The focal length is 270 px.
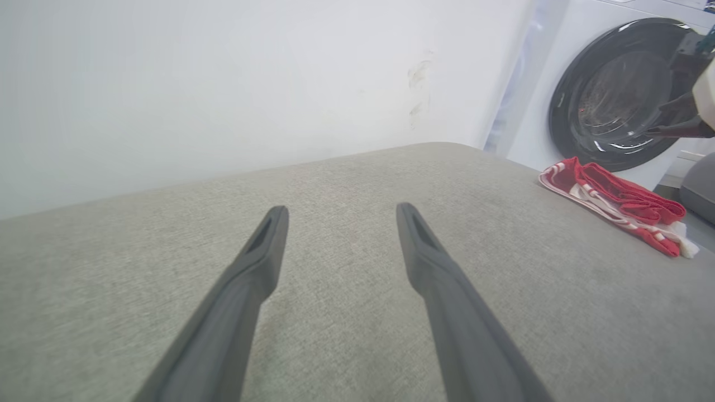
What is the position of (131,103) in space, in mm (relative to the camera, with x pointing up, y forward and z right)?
(121, 361, -310)

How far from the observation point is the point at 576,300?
0.660ft

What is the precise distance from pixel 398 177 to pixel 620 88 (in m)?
1.01

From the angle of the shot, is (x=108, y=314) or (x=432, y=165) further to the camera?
(x=432, y=165)

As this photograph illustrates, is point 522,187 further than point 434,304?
Yes

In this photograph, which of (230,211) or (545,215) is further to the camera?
(545,215)

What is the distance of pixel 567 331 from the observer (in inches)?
6.86

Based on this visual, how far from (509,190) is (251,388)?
0.36 meters

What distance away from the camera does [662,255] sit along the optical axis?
28.1 centimetres

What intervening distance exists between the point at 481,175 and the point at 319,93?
0.34 metres

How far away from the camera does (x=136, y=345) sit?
0.422 ft

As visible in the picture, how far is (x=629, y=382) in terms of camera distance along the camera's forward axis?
0.496 ft

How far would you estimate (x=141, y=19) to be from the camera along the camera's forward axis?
333mm

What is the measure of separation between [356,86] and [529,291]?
1.666 ft

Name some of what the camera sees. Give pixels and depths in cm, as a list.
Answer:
- washing machine [614,95]: 87.9 cm

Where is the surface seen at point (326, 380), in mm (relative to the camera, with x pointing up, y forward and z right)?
(-90, 128, -16)

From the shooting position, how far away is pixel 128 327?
0.447ft

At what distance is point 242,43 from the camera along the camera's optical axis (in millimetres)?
419
